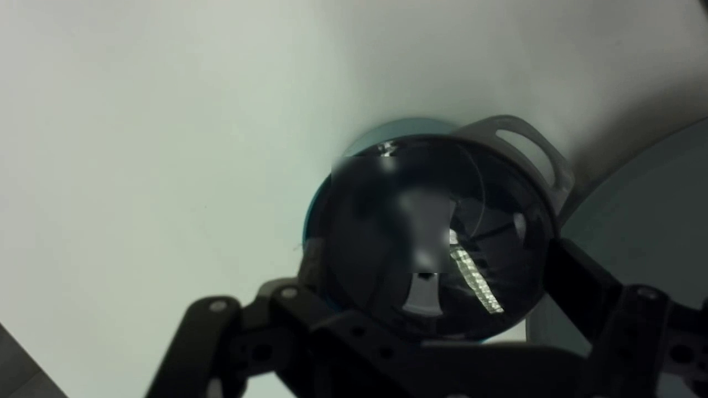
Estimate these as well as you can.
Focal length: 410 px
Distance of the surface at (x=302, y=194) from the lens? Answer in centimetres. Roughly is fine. approx. 28 cm
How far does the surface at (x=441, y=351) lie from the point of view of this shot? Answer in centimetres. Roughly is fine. approx. 9 cm
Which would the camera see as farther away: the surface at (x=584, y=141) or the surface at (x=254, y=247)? the surface at (x=254, y=247)
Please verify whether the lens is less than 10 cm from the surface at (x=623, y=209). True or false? false
